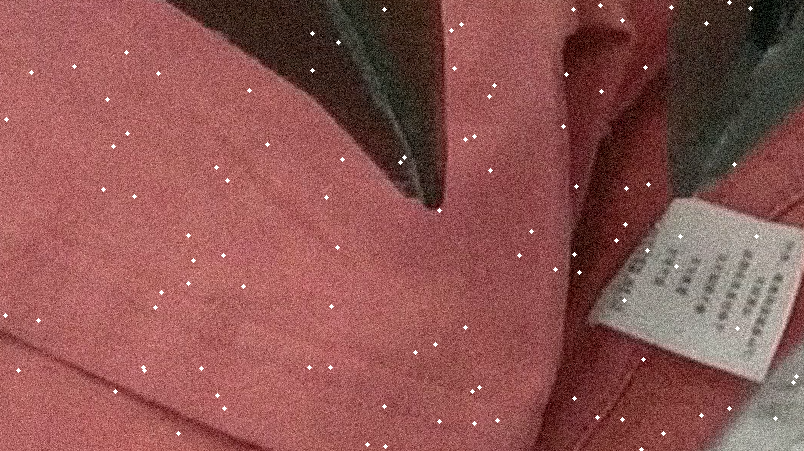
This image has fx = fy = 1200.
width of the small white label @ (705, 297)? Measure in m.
About 0.029 meters across.
